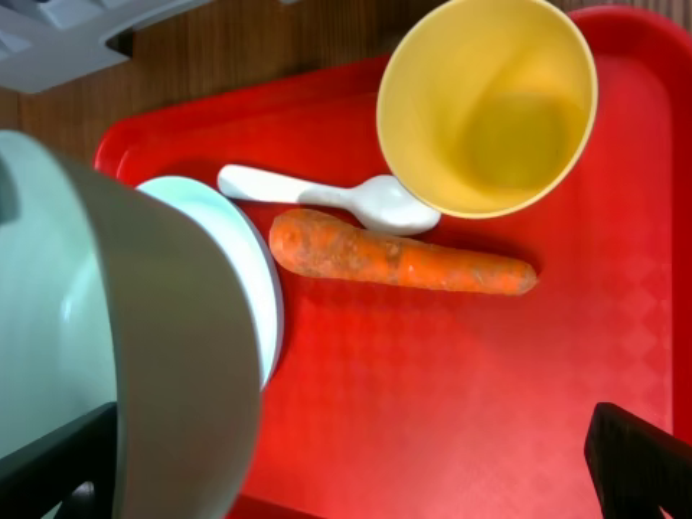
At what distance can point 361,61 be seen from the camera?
10.02 inches

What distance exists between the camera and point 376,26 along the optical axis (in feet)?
0.87

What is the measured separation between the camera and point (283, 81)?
0.28m

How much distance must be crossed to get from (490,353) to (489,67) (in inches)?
5.65

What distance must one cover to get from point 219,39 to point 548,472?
33.7cm

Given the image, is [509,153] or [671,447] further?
[509,153]

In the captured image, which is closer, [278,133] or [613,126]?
[613,126]

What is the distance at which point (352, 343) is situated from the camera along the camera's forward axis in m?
0.29

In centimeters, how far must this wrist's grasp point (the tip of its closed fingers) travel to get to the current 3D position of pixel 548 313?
16.8

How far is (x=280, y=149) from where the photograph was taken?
0.997 ft

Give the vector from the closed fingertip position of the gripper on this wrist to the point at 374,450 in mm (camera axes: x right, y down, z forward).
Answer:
(15, 85, 194)

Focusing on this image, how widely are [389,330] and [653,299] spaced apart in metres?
0.14

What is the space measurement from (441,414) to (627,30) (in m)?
0.21

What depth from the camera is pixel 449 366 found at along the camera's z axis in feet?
0.85

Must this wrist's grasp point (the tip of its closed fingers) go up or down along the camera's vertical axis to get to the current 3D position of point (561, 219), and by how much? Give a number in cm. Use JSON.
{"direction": "up", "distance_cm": 5.3}

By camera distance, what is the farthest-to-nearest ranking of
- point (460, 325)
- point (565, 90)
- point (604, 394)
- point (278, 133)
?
1. point (278, 133)
2. point (460, 325)
3. point (604, 394)
4. point (565, 90)

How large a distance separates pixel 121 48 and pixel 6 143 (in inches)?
11.86

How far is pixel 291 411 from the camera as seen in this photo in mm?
318

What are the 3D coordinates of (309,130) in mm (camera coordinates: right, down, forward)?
(-23, -80, 292)

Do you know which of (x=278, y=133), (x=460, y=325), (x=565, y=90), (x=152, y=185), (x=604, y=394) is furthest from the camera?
(x=152, y=185)

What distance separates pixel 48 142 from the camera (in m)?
0.44

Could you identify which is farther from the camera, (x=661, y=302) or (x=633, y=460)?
(x=661, y=302)

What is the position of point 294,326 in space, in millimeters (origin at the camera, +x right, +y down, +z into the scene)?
(-33, 44, 310)

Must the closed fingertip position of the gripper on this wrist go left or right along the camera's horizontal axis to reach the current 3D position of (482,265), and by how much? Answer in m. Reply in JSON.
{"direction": "right", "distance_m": 0.064}

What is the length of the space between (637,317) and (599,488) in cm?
15.0

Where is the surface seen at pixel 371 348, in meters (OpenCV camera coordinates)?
(0.016, 0.054, 0.283)

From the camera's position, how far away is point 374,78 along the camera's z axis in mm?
259
